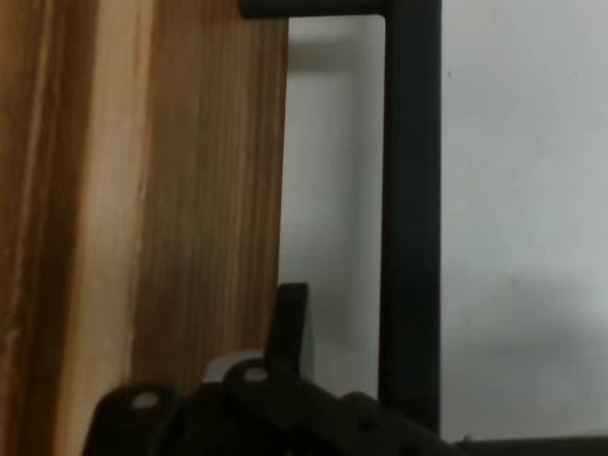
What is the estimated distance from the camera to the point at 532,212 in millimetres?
247

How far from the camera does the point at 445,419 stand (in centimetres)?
24.1

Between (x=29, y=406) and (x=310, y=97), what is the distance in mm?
155

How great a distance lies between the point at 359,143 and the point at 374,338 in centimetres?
6.2

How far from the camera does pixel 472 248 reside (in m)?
0.249

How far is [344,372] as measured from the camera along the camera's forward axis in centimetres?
25.1

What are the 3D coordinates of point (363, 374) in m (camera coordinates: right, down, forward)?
(0.018, 0.044, 0.250)

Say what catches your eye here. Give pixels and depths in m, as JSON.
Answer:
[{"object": "drawer handle", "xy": [410, 147], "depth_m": 0.199}]

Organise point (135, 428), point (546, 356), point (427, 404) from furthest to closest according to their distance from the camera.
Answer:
point (546, 356)
point (427, 404)
point (135, 428)

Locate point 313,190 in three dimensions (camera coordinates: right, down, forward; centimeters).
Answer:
(0.3, -1.2, 26.3)

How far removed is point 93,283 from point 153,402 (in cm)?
2.7

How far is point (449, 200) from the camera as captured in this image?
0.831ft

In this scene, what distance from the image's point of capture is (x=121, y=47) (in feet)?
0.488

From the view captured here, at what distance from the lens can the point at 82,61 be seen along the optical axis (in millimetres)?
148

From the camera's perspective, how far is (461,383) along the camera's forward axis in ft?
0.792

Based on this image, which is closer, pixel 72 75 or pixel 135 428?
pixel 135 428

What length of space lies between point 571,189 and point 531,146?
0.059ft

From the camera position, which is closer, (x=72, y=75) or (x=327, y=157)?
(x=72, y=75)
